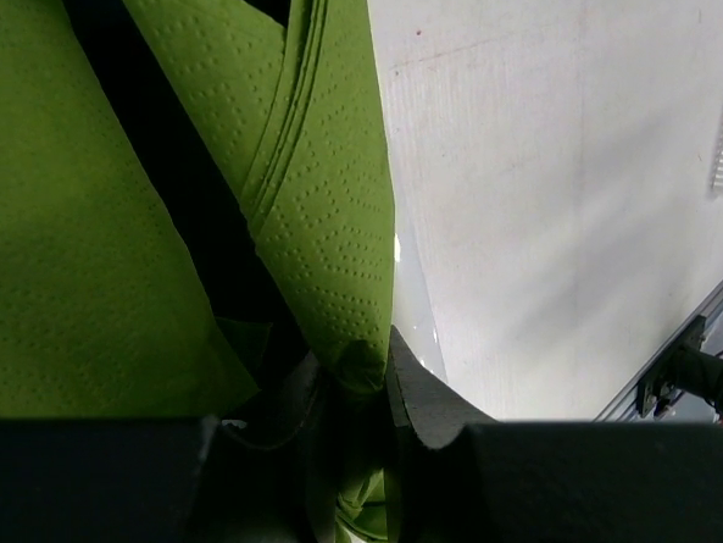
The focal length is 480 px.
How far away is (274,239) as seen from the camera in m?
0.087

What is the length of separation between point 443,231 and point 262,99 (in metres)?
0.243

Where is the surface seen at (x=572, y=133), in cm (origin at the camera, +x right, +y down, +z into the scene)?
(16.6, -10.8, 37.5)

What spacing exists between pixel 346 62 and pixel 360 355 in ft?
0.189

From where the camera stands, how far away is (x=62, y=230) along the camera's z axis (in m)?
0.090

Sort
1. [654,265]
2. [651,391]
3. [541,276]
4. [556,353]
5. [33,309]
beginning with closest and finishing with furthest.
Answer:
[33,309] < [541,276] < [556,353] < [654,265] < [651,391]

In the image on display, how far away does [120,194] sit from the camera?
0.315 ft

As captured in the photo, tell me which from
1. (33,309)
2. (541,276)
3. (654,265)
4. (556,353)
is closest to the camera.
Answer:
(33,309)

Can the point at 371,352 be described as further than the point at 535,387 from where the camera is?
No

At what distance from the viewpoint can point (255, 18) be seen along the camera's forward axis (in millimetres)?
74

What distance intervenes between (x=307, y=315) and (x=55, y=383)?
0.050m

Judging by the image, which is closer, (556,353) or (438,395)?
(438,395)

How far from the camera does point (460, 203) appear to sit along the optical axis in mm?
314

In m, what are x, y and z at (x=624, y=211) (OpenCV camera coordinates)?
(0.262, -0.059, 0.471)

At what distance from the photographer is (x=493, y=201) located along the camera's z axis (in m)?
0.335

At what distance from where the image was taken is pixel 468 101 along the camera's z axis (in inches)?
11.55

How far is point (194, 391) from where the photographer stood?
0.108 m

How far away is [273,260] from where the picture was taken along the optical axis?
89mm

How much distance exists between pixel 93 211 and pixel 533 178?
0.327 m

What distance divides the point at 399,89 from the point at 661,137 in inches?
14.13

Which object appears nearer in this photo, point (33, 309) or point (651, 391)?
point (33, 309)

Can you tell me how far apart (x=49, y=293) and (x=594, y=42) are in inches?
15.74

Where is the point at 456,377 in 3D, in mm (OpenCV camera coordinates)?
(73, 81, 365)
